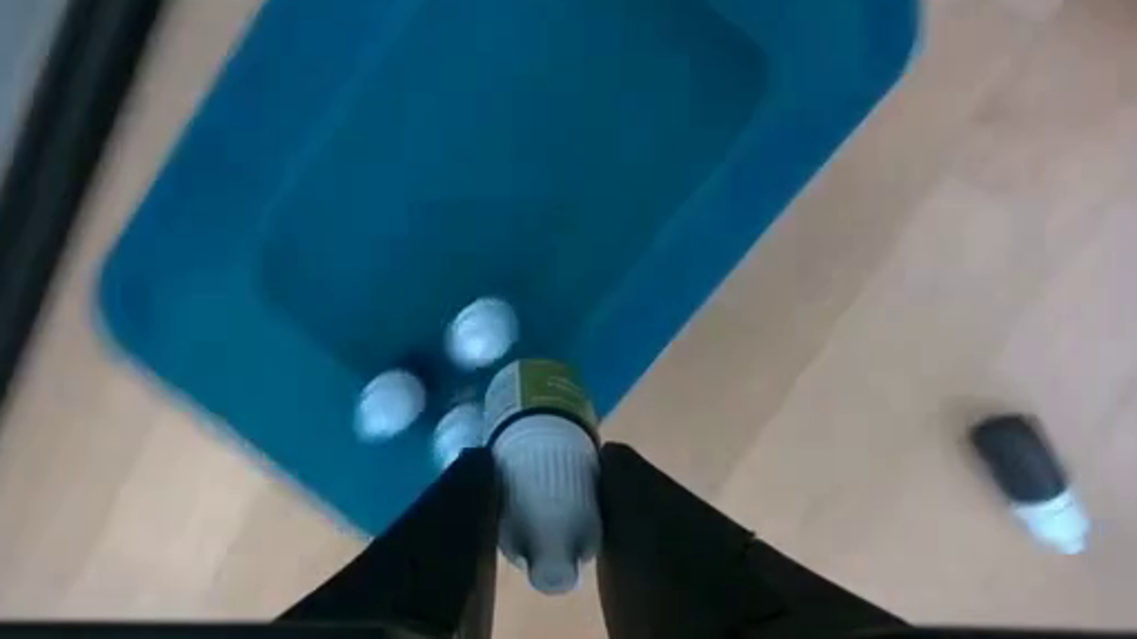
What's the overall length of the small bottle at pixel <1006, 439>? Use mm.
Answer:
53 mm
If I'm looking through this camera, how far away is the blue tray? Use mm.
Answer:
232 mm
